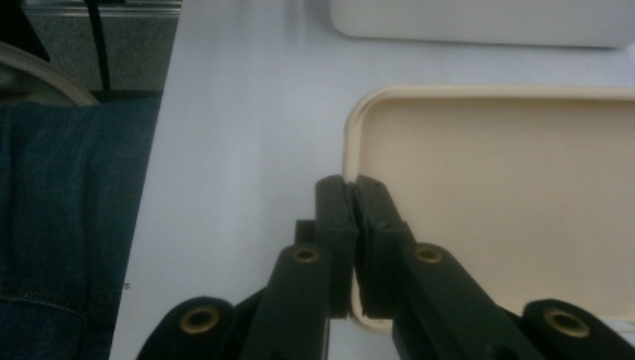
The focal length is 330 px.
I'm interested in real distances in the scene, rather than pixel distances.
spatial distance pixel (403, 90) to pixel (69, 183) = 9.8 inches
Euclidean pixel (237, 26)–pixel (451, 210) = 8.4 inches
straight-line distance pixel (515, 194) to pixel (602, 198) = 1.4 inches
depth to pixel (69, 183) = 9.3 inches
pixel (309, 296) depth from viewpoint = 2.3 inches
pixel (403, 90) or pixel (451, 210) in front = pixel (403, 90)
